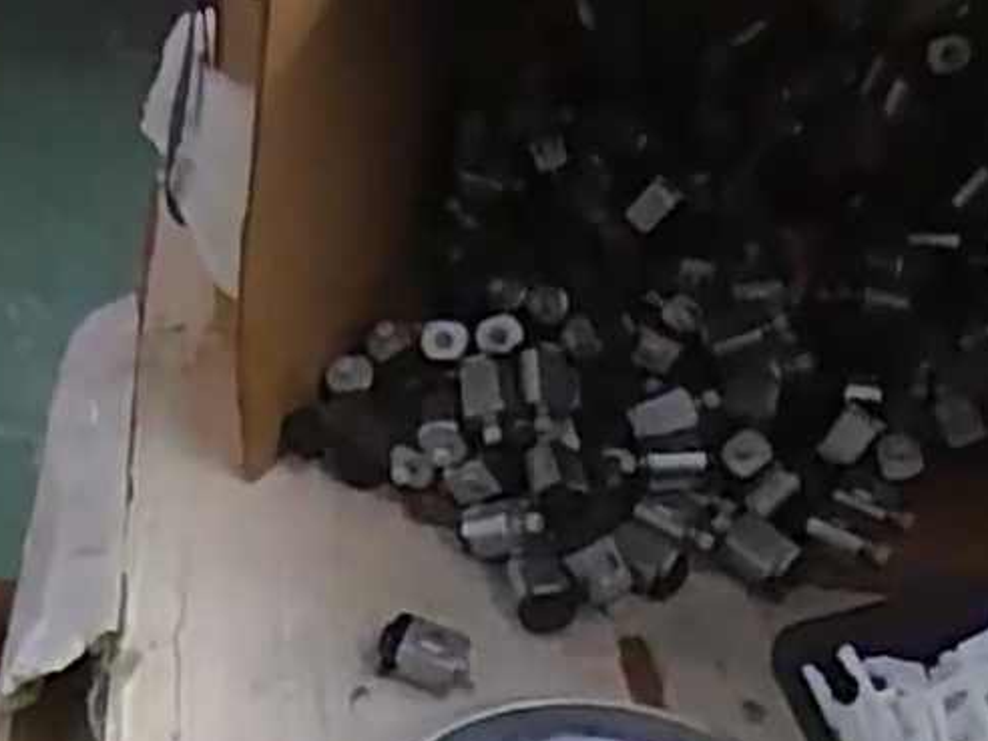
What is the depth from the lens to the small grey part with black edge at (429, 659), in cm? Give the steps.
Edge pixels: (377, 637), (470, 671)
Real size across the view ≈ 3.2 cm
Size in pixels = √((470 − 377)² + (671 − 637)²) = 99 px
Focal length ≈ 1490 px
Depth = focal length × real size / size in pixels = 1490 × 3.2 / 99 = 48.2 cm
